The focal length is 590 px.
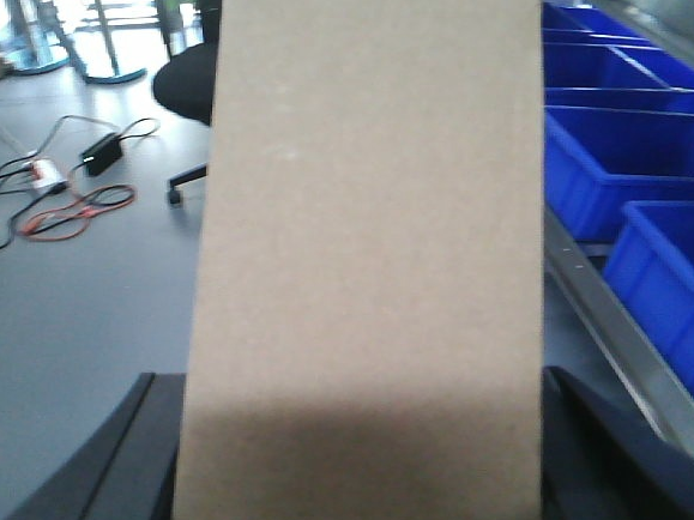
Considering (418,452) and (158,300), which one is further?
(158,300)

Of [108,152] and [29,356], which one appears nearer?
[29,356]

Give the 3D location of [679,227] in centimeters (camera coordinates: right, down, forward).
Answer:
(62.9, -6.3, 113.6)

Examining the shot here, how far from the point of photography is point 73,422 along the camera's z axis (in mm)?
1309

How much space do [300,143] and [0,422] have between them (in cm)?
148.7

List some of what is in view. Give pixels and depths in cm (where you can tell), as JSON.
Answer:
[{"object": "tan cardboard box", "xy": [373, 255], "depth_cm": 8.1}, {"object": "steel lip", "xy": [613, 332]}]

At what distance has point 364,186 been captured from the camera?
0.082 m

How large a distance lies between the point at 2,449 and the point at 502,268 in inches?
57.18

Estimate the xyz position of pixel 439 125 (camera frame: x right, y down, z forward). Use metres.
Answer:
(0.013, -0.019, 0.084)

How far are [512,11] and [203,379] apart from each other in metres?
0.069

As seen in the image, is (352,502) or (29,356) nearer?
(352,502)

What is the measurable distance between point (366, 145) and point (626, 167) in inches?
61.17

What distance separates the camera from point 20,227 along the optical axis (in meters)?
1.821

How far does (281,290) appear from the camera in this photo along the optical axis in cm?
8.0

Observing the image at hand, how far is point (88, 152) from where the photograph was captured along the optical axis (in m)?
2.016

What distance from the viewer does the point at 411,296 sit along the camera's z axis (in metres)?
0.080

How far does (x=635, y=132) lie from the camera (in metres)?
1.417

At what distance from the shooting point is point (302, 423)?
7.8cm
